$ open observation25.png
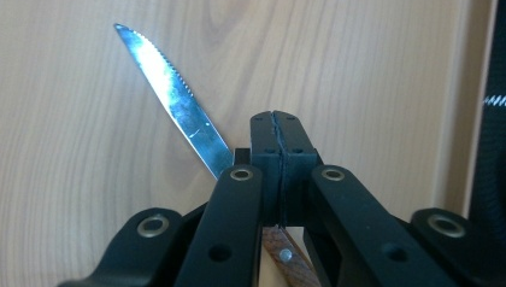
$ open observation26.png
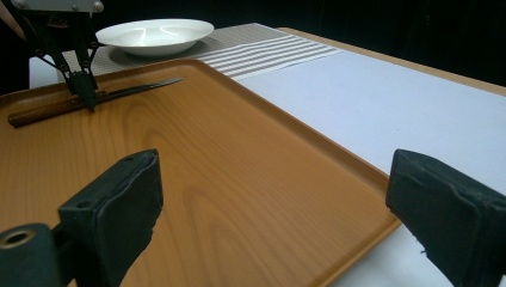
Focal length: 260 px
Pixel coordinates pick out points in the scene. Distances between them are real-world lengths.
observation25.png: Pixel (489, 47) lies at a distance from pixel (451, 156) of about 6.0 centimetres.
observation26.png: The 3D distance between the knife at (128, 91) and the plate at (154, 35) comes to 26.3 centimetres.
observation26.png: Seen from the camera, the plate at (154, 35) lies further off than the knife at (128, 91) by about 20.5 centimetres.
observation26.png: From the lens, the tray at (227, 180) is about 20.8 centimetres away.
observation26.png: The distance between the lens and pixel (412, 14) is 111.5 centimetres.
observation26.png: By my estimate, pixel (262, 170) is 21.8 centimetres from the camera.
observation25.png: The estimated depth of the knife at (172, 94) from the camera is 13.7 centimetres.
